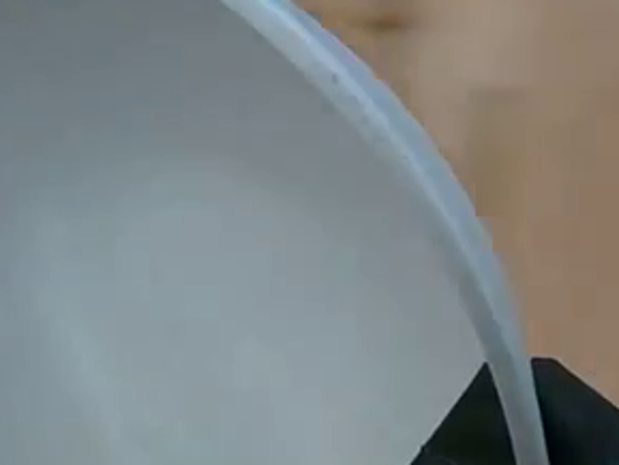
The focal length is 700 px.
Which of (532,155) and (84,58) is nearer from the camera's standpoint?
(84,58)

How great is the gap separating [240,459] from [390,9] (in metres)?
0.510

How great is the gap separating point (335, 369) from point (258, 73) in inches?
2.09

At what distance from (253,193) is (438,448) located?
0.219 feet

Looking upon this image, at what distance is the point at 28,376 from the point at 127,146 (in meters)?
0.055

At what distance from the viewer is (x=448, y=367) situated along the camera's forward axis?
0.109m

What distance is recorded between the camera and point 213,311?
0.457 feet

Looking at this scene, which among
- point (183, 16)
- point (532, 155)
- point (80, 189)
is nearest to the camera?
point (183, 16)

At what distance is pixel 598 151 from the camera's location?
1.665 feet

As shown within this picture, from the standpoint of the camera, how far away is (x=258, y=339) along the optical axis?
0.446 ft

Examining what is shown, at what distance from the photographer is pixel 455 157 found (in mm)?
530

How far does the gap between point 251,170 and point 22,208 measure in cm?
4.8

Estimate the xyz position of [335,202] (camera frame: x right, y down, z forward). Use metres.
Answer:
(0.005, -0.005, 0.117)

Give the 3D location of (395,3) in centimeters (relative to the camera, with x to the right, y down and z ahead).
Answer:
(7.3, -19.2, 58.9)

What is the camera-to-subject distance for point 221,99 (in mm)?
118

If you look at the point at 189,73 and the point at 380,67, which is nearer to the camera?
the point at 189,73

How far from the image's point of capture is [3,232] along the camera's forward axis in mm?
147

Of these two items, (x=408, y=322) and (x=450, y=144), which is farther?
(x=450, y=144)

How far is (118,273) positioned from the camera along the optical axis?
0.144m

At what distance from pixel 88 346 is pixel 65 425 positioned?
0.059 feet

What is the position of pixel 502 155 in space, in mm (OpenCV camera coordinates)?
(148, -60, 522)

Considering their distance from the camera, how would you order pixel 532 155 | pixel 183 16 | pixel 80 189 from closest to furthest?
pixel 183 16, pixel 80 189, pixel 532 155

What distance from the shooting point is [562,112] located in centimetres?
52.5
